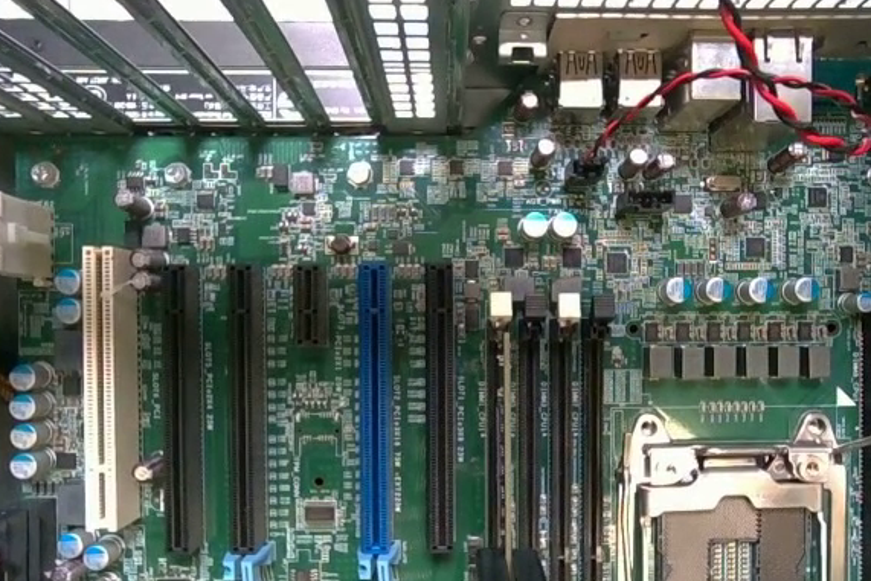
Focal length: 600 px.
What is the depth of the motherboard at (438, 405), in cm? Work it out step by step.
Physical span ≈ 26.8 cm
Opposite edges: (48, 414), (864, 396)
Apparent span = √((864 − 48)² + (414 − 396)²) = 816 px
Distance from the camera = focal length × physical span / apparent span = 600 × 26.8 / 816 = 19.7 cm
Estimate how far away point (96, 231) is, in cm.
19.3
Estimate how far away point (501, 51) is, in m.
0.170
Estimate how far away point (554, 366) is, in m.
0.195
